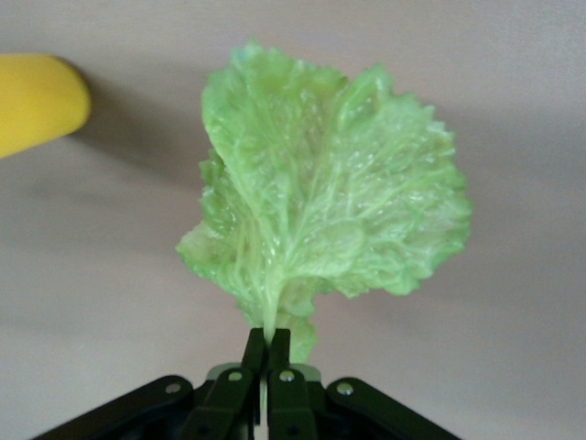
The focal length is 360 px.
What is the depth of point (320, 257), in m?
0.143
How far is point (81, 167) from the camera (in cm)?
24.6
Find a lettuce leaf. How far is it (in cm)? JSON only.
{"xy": [334, 190], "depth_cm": 13.7}
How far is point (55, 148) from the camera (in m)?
0.241
